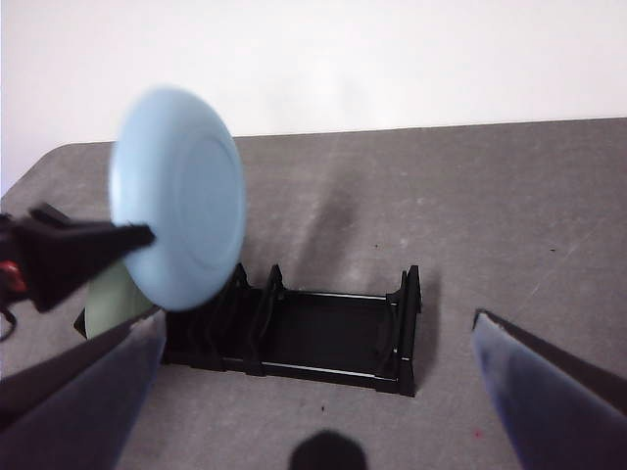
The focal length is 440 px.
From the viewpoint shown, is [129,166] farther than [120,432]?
Yes

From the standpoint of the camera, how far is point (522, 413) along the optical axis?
0.347ft

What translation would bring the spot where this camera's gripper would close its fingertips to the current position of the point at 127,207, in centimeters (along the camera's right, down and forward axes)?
(-14.9, -4.6, 20.8)

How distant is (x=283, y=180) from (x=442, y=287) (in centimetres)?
34.8

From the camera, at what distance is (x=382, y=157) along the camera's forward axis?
774 millimetres

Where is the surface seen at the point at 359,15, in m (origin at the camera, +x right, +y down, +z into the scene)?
(0.060, -0.345, 0.699)

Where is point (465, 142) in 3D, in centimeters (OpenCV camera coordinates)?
(24.7, -15.6, 75.6)

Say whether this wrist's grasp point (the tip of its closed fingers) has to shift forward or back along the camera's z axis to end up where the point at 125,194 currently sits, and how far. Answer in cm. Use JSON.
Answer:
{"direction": "forward", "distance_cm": 20.6}

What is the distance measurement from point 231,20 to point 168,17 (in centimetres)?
11.5

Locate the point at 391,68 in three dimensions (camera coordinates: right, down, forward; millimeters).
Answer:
(119, -281, 749)

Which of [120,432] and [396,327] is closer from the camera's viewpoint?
[120,432]

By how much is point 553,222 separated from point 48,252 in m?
0.583

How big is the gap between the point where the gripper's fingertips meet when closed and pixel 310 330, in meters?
0.426

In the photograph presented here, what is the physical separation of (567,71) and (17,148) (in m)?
1.180

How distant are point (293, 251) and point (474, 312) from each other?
0.879ft

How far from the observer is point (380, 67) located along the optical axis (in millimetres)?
752

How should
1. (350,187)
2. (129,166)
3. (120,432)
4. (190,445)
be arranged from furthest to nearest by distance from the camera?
(350,187)
(190,445)
(129,166)
(120,432)

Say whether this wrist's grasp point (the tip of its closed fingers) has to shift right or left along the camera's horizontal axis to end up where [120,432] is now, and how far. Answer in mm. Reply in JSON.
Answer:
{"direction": "left", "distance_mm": 47}

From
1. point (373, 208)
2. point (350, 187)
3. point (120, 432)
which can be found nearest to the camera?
point (120, 432)

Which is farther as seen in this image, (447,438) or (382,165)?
(382,165)

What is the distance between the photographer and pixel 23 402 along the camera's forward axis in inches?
3.01

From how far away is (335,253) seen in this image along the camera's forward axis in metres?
0.640

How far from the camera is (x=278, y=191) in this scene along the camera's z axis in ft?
2.498

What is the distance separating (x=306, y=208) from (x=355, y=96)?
0.238 metres

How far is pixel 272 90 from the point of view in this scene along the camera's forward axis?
0.823 m

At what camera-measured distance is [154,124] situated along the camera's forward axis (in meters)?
0.353

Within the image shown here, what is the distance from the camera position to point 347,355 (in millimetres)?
516
